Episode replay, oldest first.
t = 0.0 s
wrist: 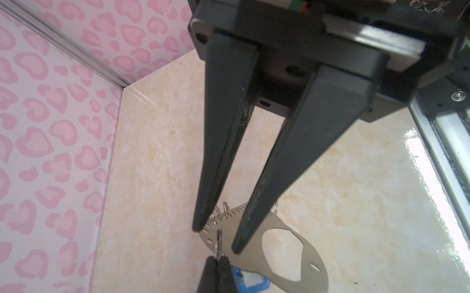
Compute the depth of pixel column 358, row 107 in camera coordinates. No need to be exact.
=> Around 75 millimeters.
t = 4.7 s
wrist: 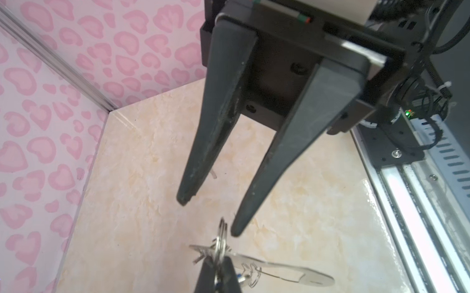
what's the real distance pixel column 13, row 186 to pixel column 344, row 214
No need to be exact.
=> Around 713 millimeters.
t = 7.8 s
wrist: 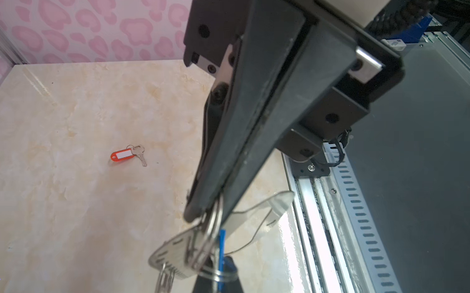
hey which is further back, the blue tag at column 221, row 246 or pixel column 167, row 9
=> Pixel column 167, row 9.
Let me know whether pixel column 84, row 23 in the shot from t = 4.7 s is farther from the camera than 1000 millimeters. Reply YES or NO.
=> NO.
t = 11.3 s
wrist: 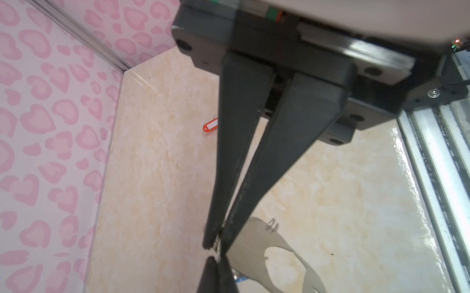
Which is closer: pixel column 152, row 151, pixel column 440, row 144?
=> Pixel column 440, row 144.
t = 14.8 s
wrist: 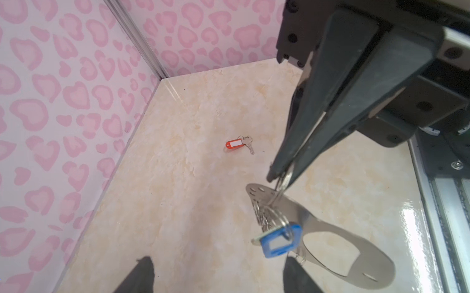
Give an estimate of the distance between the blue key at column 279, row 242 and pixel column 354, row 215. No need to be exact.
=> Around 316 millimeters.
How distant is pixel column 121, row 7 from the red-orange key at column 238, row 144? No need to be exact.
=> Around 570 millimeters.
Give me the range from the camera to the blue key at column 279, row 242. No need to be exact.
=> Around 114 millimeters.
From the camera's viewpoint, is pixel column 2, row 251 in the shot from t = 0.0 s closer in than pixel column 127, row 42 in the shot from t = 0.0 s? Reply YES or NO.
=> YES.
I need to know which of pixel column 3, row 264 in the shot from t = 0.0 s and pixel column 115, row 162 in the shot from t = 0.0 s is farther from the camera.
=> Pixel column 115, row 162 in the shot from t = 0.0 s.
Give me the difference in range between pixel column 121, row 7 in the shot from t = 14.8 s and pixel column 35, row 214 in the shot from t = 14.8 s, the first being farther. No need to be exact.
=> Around 193 millimeters.
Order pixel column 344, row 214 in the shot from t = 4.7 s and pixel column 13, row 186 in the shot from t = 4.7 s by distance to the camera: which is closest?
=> Pixel column 344, row 214 in the shot from t = 4.7 s.
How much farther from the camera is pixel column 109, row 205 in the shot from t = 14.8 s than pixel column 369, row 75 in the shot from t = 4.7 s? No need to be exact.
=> 437 millimeters.
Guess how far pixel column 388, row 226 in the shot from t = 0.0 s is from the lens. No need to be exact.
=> Around 303 millimeters.
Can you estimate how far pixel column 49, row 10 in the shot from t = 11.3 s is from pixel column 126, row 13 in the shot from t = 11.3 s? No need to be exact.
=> Around 201 millimeters.
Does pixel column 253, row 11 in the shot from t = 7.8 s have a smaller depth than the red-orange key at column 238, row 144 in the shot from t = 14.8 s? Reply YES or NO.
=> YES.
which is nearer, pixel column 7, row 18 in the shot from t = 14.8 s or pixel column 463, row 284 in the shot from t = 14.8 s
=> Pixel column 463, row 284 in the shot from t = 14.8 s.
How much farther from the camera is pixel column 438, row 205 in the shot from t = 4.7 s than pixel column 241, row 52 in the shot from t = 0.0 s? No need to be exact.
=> 258 millimeters.
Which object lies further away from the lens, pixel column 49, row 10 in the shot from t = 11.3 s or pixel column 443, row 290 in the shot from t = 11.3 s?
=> Pixel column 49, row 10 in the shot from t = 11.3 s.
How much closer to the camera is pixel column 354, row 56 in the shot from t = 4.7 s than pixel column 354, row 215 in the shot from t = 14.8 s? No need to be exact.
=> 274 millimeters.
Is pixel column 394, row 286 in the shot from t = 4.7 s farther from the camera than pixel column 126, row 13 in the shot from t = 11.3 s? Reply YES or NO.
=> NO.
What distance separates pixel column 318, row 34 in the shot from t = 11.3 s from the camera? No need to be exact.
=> Around 80 millimeters.
